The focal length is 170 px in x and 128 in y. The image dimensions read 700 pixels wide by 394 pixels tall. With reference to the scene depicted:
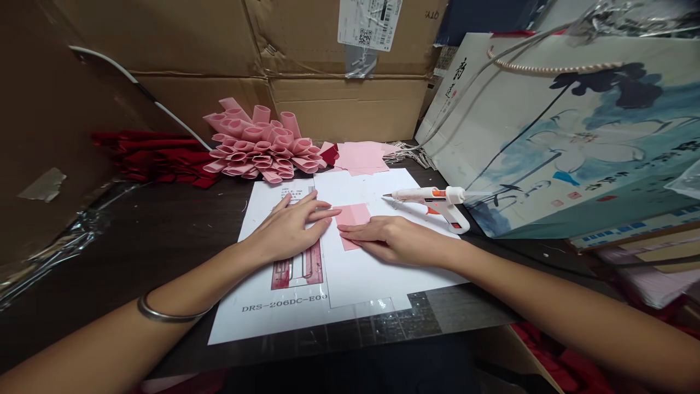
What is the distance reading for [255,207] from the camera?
11.81 inches

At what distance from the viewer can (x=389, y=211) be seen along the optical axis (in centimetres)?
30.8

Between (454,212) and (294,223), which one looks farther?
(454,212)

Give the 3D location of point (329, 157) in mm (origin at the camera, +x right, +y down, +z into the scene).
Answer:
(-45, -122, 399)

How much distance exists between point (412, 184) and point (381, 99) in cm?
26.3

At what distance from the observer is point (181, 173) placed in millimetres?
334

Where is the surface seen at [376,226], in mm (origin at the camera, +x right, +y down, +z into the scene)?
(36, 50, 228)

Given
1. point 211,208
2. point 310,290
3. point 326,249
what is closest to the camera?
point 310,290

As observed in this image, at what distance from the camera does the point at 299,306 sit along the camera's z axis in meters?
0.196

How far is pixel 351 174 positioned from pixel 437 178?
18.8cm

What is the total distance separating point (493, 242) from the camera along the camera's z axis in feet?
0.895

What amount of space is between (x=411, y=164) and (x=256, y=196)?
351 millimetres

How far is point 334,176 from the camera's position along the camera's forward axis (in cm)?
36.3

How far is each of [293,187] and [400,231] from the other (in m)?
0.230

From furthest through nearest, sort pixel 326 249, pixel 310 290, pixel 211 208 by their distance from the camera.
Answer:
pixel 211 208, pixel 326 249, pixel 310 290

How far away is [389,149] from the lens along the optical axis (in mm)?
417

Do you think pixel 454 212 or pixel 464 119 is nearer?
pixel 454 212

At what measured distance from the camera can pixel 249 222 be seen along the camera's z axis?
0.908ft

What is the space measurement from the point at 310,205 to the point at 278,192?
0.117 m

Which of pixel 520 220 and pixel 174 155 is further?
pixel 174 155

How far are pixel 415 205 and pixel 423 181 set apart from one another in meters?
0.090

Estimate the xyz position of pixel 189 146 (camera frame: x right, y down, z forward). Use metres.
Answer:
(-0.324, -0.138, 0.354)

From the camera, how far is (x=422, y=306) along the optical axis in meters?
0.202
